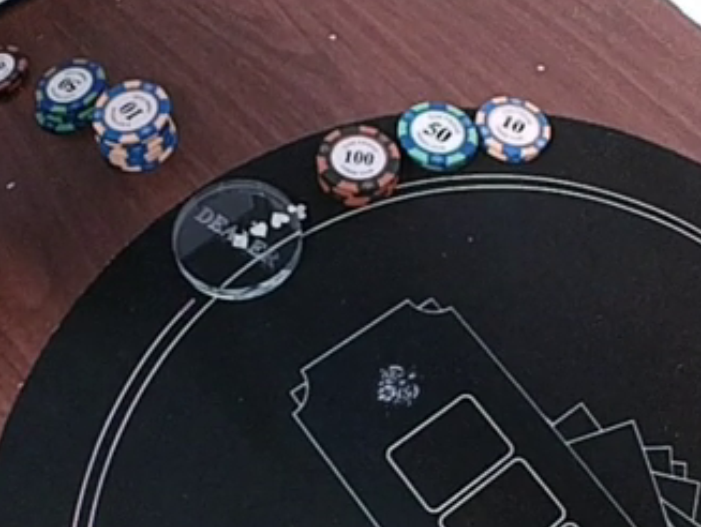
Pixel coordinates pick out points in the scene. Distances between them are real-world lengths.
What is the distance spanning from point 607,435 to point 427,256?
0.383 ft

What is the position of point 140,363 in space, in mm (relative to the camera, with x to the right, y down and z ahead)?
(-92, 43, 308)

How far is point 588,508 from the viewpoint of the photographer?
282 millimetres

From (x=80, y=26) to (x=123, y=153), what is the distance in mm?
126

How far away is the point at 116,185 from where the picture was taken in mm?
358

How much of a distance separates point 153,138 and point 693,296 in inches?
11.01

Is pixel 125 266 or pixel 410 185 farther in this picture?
pixel 410 185

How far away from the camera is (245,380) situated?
1.003 feet

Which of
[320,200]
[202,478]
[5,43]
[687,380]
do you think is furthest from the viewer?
[5,43]

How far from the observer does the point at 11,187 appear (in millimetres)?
356

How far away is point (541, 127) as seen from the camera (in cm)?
37.4

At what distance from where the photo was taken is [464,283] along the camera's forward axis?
1.093ft

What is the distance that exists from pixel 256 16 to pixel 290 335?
21.3 cm

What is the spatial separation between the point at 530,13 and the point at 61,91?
0.285 metres

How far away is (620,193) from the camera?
14.28 inches

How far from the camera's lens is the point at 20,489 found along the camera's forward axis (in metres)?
0.277

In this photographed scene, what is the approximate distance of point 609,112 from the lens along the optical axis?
1.295ft

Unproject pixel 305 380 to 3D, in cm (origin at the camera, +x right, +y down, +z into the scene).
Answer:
(-1.9, 5.0, 30.7)

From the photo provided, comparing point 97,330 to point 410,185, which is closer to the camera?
point 97,330

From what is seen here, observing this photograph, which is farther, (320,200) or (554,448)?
(320,200)

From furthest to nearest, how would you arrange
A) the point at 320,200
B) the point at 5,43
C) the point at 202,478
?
the point at 5,43, the point at 320,200, the point at 202,478

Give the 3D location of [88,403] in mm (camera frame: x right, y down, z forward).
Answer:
(-113, 60, 297)

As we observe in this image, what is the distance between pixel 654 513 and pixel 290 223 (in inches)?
8.30
